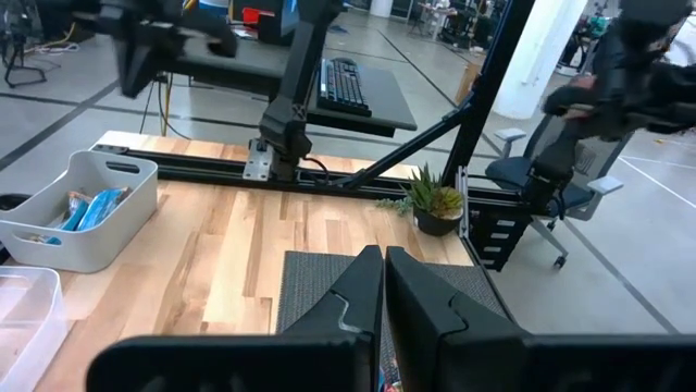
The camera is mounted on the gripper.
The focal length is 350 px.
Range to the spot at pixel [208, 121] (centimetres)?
roughly 280.7 centimetres
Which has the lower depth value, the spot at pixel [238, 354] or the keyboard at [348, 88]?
the spot at pixel [238, 354]
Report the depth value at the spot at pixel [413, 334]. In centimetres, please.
roughly 7.3 centimetres
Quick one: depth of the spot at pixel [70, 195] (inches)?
roughly 22.2 inches
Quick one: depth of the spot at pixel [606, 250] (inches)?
roughly 90.0 inches
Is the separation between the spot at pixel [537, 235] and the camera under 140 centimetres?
no
